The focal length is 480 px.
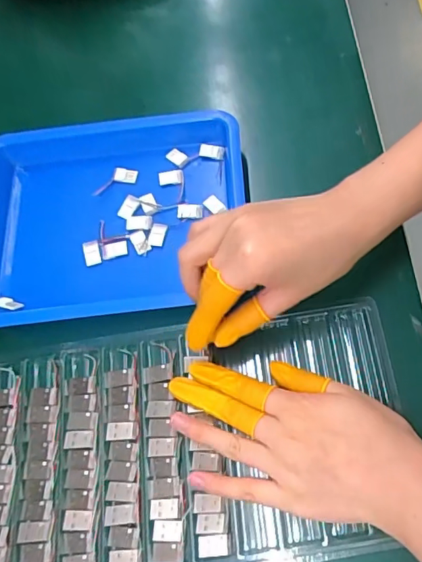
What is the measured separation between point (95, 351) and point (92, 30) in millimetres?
356

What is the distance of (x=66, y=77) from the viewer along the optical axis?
0.52 metres

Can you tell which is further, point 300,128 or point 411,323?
point 300,128

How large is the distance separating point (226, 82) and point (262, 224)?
0.23 meters

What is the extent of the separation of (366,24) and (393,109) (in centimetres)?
27.5

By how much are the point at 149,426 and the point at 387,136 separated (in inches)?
55.25

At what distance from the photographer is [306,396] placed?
0.30 m

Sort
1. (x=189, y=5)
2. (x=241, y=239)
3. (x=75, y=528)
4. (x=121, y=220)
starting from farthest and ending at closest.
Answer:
(x=189, y=5) > (x=121, y=220) > (x=75, y=528) > (x=241, y=239)

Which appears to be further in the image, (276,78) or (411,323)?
(276,78)

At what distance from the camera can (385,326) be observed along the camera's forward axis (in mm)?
339

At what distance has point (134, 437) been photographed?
0.34 meters

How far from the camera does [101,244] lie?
0.40 meters

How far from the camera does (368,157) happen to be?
1.335 ft

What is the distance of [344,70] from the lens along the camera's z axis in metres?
0.43

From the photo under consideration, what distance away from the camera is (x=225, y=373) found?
1.066 ft

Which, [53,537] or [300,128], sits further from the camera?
[300,128]

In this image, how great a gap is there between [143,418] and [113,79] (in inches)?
13.85

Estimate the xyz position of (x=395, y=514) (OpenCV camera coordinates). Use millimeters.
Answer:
(103, 129, 250)

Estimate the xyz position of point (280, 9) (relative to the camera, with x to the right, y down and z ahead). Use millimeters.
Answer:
(74, -276, 480)

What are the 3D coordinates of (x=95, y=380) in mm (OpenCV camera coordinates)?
(-78, 71, 360)

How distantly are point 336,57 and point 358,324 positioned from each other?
10.48 inches

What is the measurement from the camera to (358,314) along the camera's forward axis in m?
0.34

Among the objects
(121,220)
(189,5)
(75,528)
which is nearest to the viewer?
(75,528)
